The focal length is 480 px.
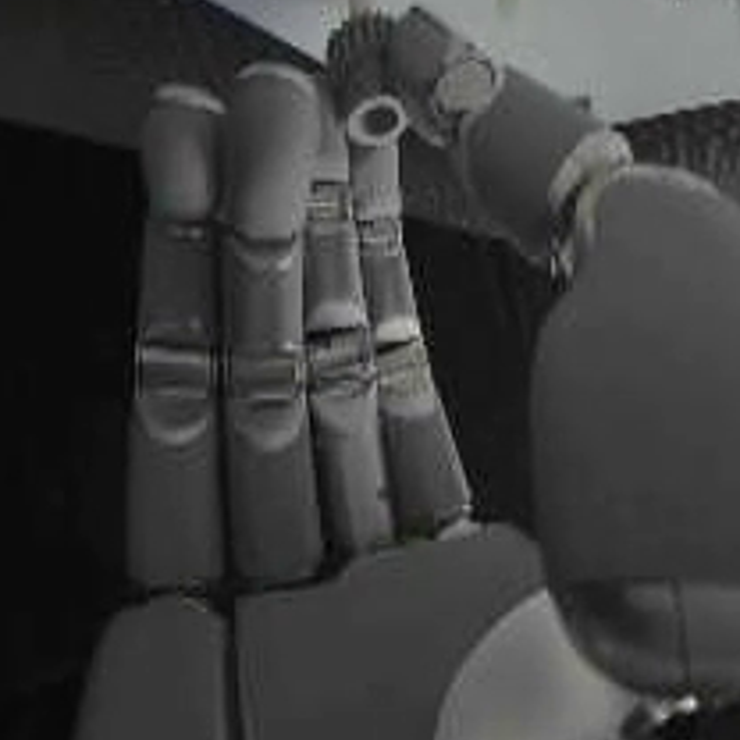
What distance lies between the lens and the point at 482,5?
0.122 meters

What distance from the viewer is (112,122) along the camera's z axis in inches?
8.01

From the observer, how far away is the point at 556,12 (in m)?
0.122

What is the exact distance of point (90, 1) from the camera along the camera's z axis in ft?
0.394

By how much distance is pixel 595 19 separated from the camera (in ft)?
0.409

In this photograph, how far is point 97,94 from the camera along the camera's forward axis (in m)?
0.177

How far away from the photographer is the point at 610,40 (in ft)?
0.446

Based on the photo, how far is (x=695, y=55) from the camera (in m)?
0.137

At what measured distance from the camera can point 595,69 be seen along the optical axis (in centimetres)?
15.7
